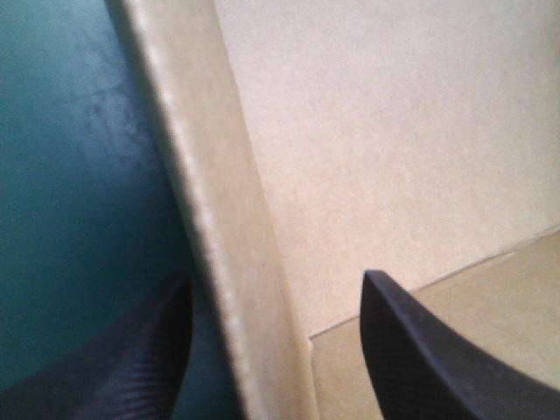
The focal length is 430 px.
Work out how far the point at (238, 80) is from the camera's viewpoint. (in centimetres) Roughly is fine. About 18 centimetres.
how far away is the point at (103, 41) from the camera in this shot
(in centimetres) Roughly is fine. Roughly 17 centimetres.
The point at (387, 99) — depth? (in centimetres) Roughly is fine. Around 20 centimetres.
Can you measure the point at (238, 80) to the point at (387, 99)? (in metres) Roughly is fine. Straight line: 0.07 metres.
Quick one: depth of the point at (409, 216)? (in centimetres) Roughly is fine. Estimated at 21 centimetres.
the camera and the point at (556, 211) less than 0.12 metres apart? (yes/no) no
